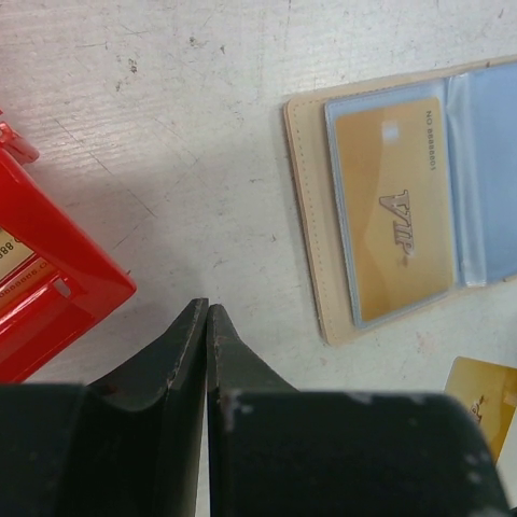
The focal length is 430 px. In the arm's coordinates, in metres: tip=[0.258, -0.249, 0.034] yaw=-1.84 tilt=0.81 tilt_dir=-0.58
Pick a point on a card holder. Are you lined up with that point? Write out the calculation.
Card holder: at (500, 161)
Where the gripper would land, going straight down: (194, 300)
Offset right in the image ≈ 0.139 m
Offset up in the image ≈ 0.059 m
Image right, in the arm's axes = (cos(yaw), sin(yaw)) = (cos(-1.84), sin(-1.84)) = (-0.266, -0.964)
Image up, in the arm's axes = (-sin(yaw), cos(yaw)) = (0.964, -0.266)
Move = offset right × image right + offset up × image up = 0.139 × (-0.266, -0.964) + 0.059 × (0.964, -0.266) = (0.020, -0.150) m
Goal = tip + move = (0.258, -0.249) + (0.020, -0.150) = (0.278, -0.399) m
Distance to move = √(0.020² + (-0.150)²) = 0.151 m
Lined up (within 0.02 m)? 0.151 ≥ 0.02, so no
